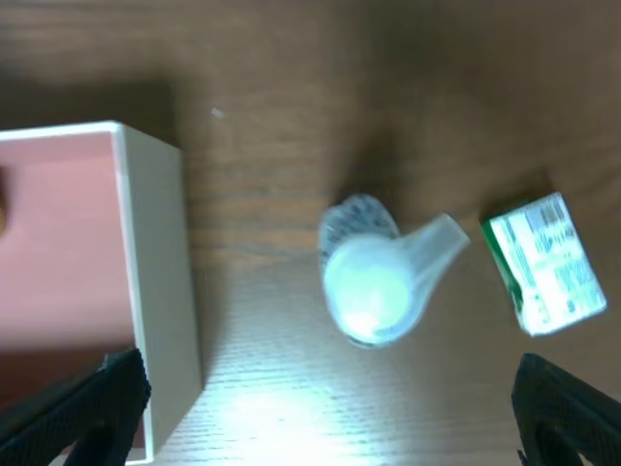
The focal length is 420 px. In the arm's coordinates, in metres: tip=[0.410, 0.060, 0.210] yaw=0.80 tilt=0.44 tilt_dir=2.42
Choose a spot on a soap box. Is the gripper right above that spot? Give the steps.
Soap box: pixel (541, 259)
Where the gripper would land: (329, 310)
Offset right in the image ≈ 0.143 m
Offset up in the image ≈ 0.018 m
Image right, in the arm's axes = (cos(yaw), sin(yaw)) = (cos(0.80), sin(0.80)) = (0.697, 0.717)
Image up, in the arm's axes = (-sin(yaw), cos(yaw)) = (-0.717, 0.697)
Move = offset right × image right + offset up × image up = 0.143 × (0.697, 0.717) + 0.018 × (-0.717, 0.697) = (0.087, 0.115) m
New position = tip + move = (0.410, 0.060) + (0.087, 0.115) = (0.497, 0.175) m
Distance to move = √(0.087² + 0.115²) = 0.144 m
Lined up (within 0.02 m)? 0.144 ≥ 0.02, so no
